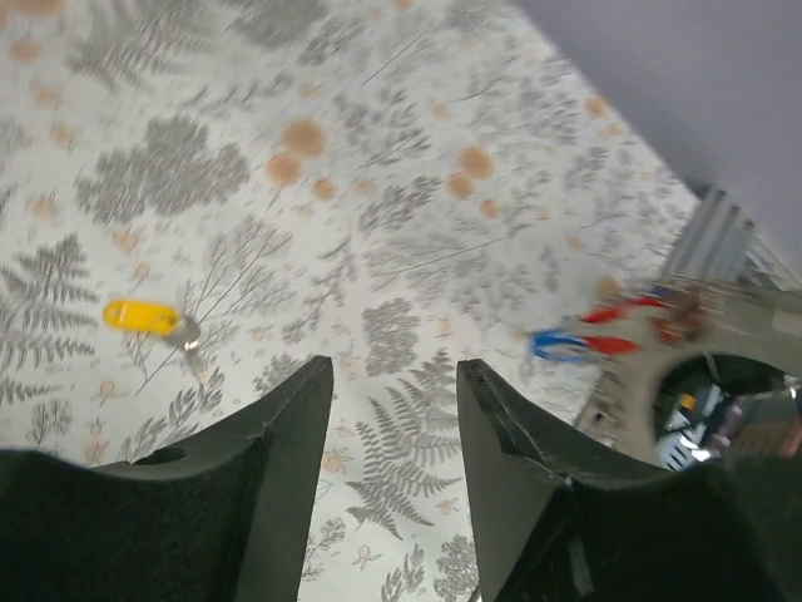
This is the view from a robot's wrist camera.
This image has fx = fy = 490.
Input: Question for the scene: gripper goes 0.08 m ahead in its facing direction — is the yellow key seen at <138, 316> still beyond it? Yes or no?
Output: yes
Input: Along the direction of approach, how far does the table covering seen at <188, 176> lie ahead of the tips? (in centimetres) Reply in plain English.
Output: For the fingertips to be even with the table covering seen at <188, 176>, the arm must advance 25.5 cm.
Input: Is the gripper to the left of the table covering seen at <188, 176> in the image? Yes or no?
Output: no
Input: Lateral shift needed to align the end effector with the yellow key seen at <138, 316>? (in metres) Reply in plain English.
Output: The left/right gap between the gripper fingers and the yellow key seen at <138, 316> measures 0.186 m left.
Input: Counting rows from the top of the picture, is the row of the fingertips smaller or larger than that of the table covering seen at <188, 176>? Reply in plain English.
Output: The row number is larger for the fingertips.
